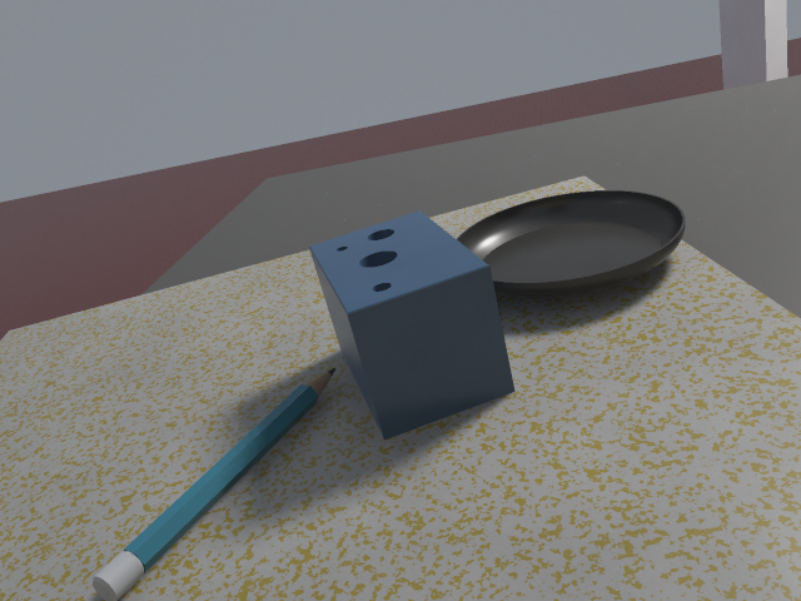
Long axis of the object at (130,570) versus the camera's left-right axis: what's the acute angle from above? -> 60°
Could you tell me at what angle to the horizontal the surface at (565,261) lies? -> 0°
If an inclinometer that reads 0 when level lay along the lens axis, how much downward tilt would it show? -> 24°
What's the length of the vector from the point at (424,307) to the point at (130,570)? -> 0.12m
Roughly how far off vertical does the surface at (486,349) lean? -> 0°
